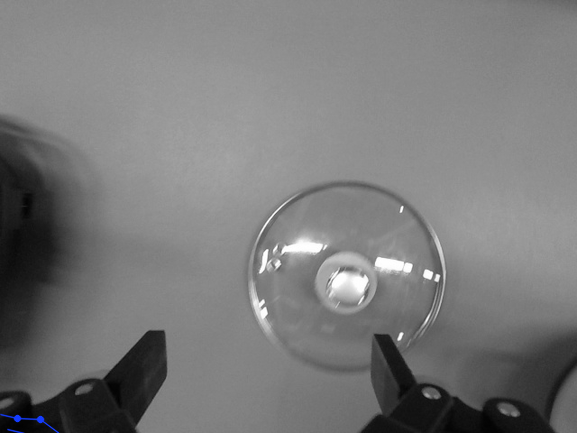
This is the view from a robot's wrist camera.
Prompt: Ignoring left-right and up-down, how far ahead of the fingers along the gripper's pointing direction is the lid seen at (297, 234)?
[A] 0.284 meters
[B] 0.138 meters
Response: [A] 0.284 meters

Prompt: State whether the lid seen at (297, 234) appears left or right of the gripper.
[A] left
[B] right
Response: [B] right

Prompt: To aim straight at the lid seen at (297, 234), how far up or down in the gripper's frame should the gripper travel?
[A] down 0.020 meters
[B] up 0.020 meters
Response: [B] up 0.020 meters

